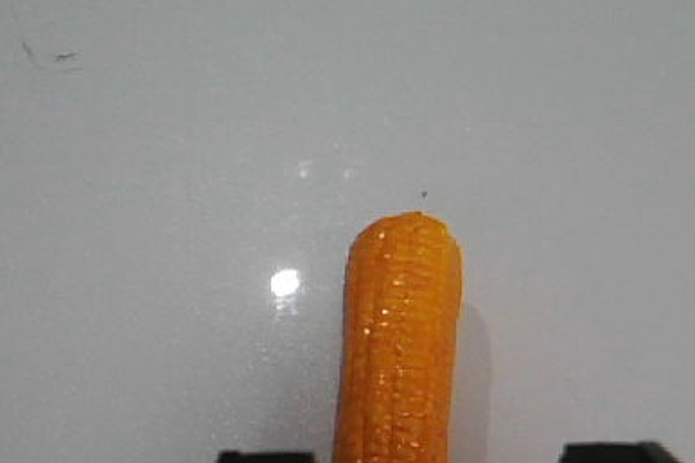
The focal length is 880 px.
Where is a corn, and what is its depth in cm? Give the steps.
Pixel: (404, 277)
Edge pixels: (340, 399), (450, 406)
Apparent span = sqrt((450 - 340)^2 + (406 - 399)^2) = 110 px
True span: about 3.7 cm
Depth = focal length * true span / apparent span = 880 * 3.7 / 110 = 29.6 cm
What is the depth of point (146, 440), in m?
0.339
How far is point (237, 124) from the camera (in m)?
0.417
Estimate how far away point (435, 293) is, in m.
0.315
